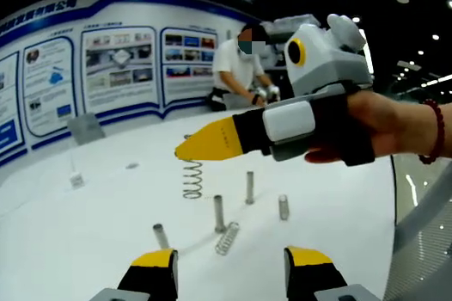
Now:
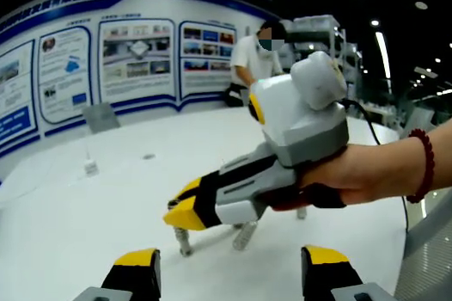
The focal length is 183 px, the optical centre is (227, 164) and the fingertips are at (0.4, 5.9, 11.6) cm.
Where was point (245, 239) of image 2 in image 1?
[227, 243]
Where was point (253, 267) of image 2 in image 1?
[238, 269]
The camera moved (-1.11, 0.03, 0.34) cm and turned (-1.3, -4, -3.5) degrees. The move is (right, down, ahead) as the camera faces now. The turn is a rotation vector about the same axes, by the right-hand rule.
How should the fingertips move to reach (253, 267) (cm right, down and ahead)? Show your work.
In image 1: (238, 269)
Lens distortion: too large to triangulate
Estimated depth ≈ 18.7 cm
Right of the camera ≈ 3.1 cm
Down from the camera ≈ 11.9 cm
From the fingertips = (right, down, depth) − fingertips = (3.1, 11.9, 18.7) − (0.4, 5.9, 11.6) = (2.7, 6.0, 7.1) cm
Is that point where the fingertips would close? no
